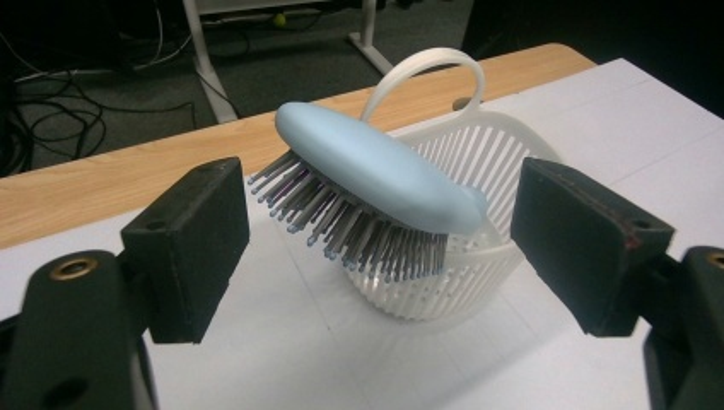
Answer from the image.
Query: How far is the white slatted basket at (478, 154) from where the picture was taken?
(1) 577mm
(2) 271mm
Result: 2
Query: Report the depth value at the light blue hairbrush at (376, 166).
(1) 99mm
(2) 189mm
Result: 1
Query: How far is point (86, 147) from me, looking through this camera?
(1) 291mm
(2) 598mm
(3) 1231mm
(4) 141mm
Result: 3
